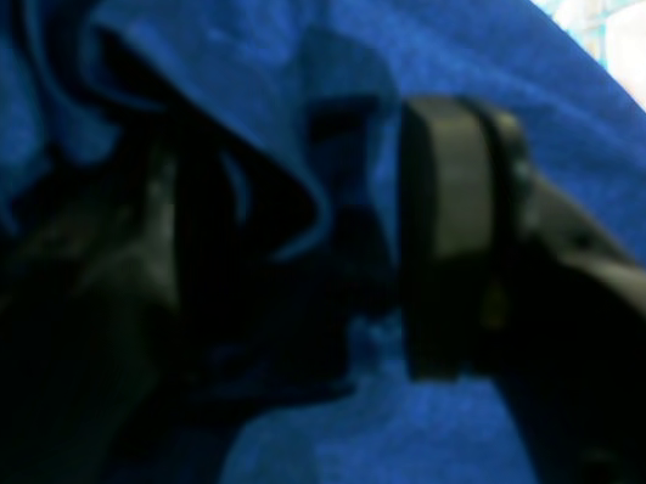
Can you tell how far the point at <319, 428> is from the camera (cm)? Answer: 13.9 centimeters
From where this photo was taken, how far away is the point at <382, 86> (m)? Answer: 0.124 meters
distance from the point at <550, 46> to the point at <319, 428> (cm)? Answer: 10.4 centimeters
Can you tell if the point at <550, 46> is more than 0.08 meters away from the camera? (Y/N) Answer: Y
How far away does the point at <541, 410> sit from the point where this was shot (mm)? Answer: 89 millimeters
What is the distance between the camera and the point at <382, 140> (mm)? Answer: 125 millimeters
